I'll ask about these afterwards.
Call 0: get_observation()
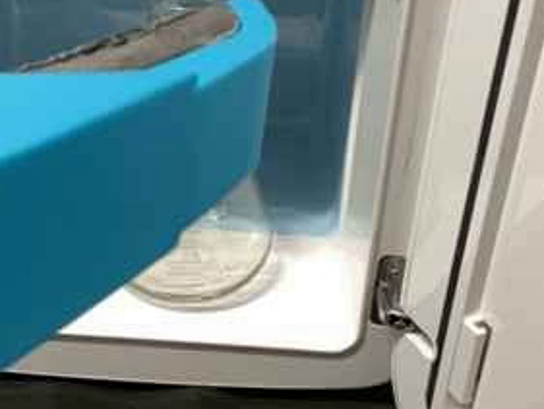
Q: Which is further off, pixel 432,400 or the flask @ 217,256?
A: The flask @ 217,256.
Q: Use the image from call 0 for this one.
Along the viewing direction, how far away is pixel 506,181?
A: About 27 centimetres.
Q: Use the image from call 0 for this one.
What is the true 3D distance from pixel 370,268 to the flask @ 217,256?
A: About 10 centimetres.
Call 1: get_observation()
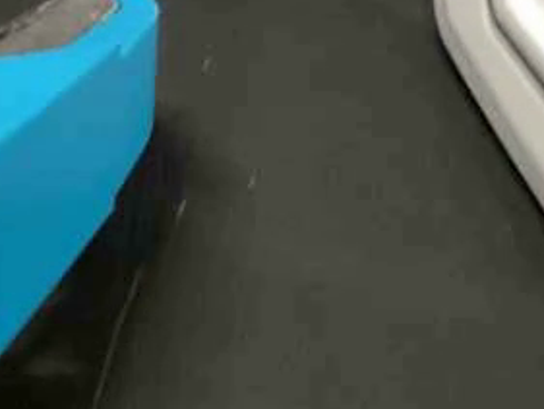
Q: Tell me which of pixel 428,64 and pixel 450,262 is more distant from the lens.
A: Pixel 428,64.
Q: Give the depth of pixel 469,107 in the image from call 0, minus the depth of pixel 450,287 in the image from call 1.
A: 6 centimetres.
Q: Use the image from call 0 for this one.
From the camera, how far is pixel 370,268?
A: About 35 centimetres.
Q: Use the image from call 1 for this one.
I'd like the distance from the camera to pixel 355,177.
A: About 24 centimetres.
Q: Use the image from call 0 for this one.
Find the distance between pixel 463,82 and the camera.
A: About 28 centimetres.
